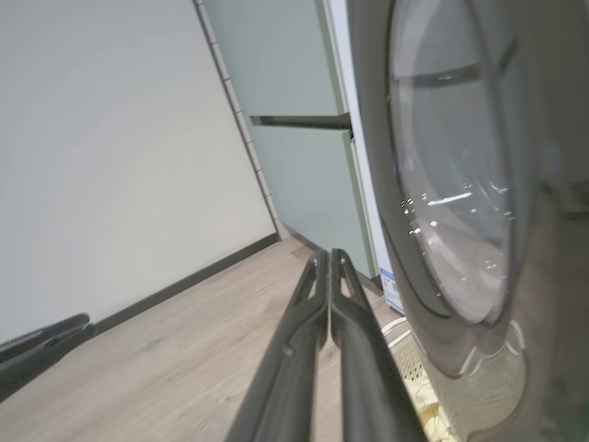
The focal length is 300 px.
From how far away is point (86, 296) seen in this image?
1.13 metres

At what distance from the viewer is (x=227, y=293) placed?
109.8 centimetres

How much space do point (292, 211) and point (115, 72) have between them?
2.273 ft

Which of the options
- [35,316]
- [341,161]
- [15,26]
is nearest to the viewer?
[341,161]

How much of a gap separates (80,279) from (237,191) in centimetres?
61.1

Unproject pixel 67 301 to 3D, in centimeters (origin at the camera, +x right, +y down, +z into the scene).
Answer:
(-78.4, 27.9, 111.6)

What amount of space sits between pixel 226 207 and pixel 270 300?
410mm

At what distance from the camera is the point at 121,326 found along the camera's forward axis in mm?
1111

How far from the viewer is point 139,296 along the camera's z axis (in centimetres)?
118.8

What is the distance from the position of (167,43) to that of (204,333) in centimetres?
90.8

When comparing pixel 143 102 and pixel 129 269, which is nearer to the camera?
pixel 143 102

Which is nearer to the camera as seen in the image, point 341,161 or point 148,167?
point 341,161

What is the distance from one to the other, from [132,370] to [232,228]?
0.56 meters

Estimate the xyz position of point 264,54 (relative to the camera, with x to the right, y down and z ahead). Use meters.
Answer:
(-0.075, -0.415, 0.759)

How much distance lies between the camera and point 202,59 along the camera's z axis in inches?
40.15

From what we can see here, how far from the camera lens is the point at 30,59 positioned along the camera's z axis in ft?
2.94

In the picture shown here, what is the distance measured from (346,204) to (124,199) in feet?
2.58

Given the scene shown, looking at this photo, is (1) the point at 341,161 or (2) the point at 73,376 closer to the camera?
(1) the point at 341,161

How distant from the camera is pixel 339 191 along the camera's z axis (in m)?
0.71

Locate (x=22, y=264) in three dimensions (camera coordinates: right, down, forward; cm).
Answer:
(-87.5, 14.2, 104.1)

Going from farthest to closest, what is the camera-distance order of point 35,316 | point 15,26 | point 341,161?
point 35,316 → point 15,26 → point 341,161

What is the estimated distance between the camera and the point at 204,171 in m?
1.13

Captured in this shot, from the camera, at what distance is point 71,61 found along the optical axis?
925 mm
